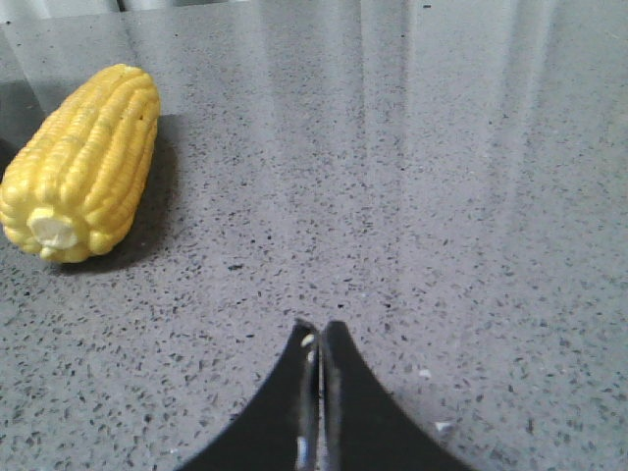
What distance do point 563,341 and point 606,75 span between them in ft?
0.85

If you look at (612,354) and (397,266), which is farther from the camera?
(397,266)

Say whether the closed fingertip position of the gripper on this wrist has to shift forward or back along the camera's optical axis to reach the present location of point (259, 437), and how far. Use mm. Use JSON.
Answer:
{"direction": "back", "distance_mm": 47}

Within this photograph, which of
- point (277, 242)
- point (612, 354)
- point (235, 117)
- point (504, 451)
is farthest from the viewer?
point (235, 117)

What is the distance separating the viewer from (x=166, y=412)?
15.0 cm

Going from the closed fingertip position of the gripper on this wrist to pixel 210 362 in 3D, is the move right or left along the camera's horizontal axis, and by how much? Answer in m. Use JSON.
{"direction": "left", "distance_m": 0.037}

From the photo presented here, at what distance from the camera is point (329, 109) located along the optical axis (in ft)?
1.07

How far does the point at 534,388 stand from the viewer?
14.8cm

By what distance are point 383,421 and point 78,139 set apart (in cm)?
18.2

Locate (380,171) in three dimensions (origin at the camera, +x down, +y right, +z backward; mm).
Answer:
(-29, 33, -257)

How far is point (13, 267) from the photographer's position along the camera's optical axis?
8.33 inches

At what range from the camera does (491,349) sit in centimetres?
16.0

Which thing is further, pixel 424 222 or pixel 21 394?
pixel 424 222

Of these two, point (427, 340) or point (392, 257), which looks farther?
point (392, 257)

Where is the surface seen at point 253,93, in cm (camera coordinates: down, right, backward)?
(-9.7, -4.8, -35.6)

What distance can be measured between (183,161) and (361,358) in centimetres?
21.4

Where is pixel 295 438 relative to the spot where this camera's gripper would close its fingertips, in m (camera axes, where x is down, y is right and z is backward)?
(-0.001, -0.004, 0.048)

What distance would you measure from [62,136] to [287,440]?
0.18 meters

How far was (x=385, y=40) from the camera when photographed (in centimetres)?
43.8

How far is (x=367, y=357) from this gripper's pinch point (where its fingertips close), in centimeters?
4.9

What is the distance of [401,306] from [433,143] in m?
0.13

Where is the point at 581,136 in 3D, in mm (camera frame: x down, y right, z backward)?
(-50, 148, -271)

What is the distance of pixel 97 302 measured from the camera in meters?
0.19

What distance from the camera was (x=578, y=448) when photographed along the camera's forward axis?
0.435 feet

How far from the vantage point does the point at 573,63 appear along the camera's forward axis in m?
0.36

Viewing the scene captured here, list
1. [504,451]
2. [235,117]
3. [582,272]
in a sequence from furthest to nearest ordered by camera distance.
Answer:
1. [235,117]
2. [582,272]
3. [504,451]

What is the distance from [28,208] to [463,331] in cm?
16.6
